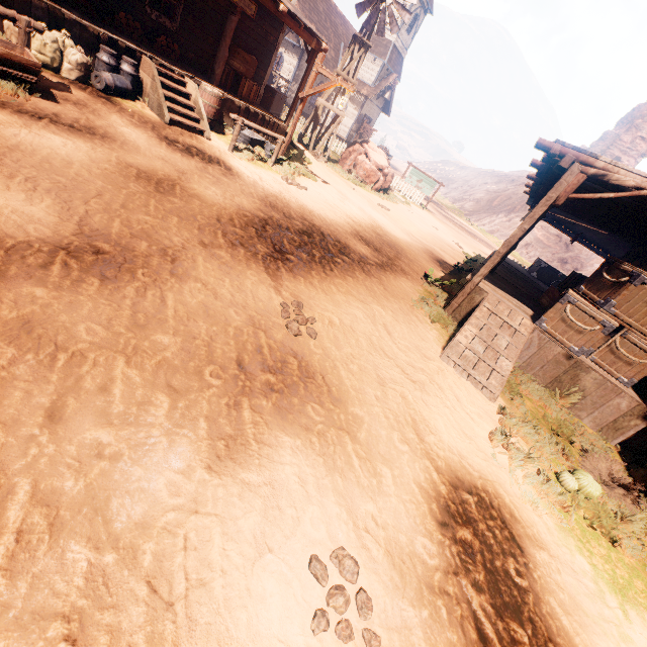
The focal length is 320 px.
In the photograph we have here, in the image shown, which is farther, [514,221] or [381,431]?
[514,221]

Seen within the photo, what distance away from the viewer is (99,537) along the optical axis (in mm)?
1649

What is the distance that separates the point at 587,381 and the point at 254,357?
6.65m

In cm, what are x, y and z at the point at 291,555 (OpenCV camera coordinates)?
(-20, 145, 202)

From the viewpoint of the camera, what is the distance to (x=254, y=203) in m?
6.77

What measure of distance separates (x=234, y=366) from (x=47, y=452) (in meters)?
1.42

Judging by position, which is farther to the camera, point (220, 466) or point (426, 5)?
point (426, 5)

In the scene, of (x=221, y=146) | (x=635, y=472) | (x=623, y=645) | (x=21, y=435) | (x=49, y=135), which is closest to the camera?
(x=21, y=435)

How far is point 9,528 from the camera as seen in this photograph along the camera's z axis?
152 centimetres

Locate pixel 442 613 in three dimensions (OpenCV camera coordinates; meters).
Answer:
(0.81, 1.98, 2.22)

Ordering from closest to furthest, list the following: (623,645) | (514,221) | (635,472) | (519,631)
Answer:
(519,631) → (623,645) → (635,472) → (514,221)

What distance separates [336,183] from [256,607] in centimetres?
1458

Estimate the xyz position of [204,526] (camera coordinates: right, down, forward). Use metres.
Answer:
(-0.70, 1.20, 1.92)

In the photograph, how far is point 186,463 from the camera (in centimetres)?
214

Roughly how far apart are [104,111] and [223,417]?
23.9 feet

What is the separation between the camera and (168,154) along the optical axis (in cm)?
645

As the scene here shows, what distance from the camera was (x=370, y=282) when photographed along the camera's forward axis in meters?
6.62

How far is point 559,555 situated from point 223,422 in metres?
3.58

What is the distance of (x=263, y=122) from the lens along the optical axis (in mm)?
11523

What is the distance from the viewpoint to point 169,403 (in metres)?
2.37

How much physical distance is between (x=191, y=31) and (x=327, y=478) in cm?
1328

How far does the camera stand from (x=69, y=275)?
9.34 feet

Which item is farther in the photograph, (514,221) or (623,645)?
(514,221)
